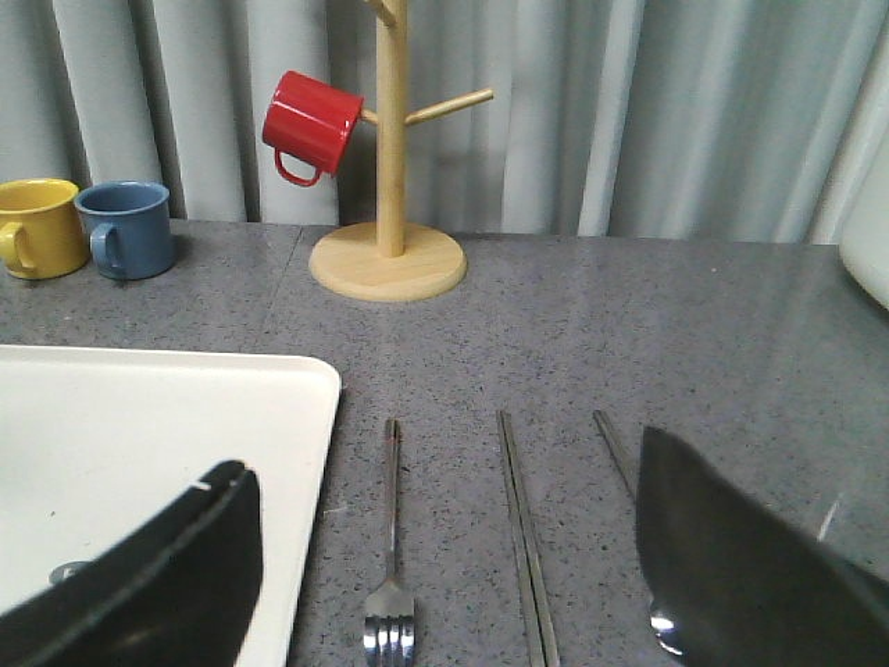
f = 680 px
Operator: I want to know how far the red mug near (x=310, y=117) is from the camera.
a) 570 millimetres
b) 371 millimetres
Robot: a) 570 millimetres
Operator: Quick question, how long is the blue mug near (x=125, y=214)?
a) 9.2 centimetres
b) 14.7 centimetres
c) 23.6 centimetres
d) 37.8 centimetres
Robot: a) 9.2 centimetres
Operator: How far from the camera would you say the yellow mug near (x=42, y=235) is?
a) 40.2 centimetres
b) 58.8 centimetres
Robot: b) 58.8 centimetres
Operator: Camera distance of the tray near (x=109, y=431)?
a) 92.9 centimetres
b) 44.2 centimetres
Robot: b) 44.2 centimetres
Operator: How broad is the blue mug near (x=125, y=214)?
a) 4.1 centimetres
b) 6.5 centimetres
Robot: b) 6.5 centimetres
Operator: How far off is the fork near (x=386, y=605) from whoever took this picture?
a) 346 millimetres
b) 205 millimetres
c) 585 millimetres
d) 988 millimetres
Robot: a) 346 millimetres
